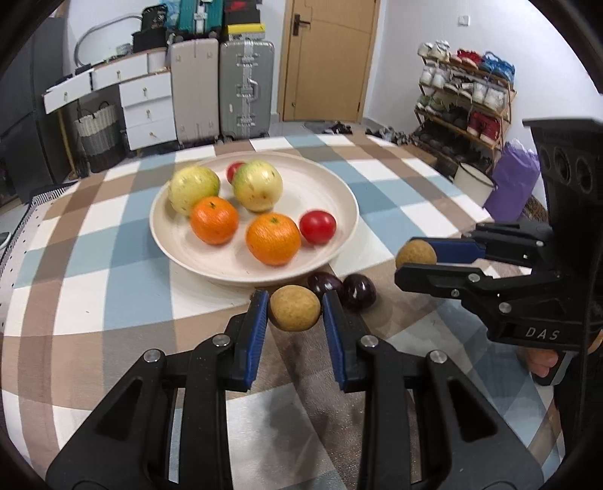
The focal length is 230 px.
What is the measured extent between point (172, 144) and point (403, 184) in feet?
6.011

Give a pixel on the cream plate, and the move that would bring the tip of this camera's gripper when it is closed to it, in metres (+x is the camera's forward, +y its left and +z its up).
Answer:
(341, 196), offset (0.147, -0.057, 0.084)

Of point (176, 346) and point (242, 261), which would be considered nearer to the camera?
point (176, 346)

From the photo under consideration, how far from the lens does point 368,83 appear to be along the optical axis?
7.038ft

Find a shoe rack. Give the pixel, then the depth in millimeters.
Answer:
(467, 102), 1091 millimeters

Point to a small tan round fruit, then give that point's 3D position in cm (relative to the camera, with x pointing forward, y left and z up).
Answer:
(295,313), at (11.1, 0.0, -3.8)

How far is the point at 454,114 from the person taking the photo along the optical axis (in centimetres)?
128.8

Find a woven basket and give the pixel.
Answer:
[97,128]

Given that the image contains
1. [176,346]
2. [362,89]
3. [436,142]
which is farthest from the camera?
[362,89]

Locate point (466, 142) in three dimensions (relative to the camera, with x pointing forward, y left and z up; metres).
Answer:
(1.359, -1.362, 0.747)

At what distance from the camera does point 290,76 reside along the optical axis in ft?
6.188

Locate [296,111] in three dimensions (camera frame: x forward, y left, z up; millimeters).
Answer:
(2180, -13, 1310)

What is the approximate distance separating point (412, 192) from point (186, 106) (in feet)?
5.572

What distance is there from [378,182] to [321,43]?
226.8cm

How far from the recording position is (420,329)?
17.8 cm

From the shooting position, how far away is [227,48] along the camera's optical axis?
116.3cm

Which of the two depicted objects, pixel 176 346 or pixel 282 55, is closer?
pixel 176 346

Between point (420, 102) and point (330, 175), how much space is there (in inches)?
72.21

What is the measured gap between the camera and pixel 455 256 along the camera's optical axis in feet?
0.369

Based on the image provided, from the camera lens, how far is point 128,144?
146.1cm

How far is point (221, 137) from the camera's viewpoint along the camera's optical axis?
5.502 ft
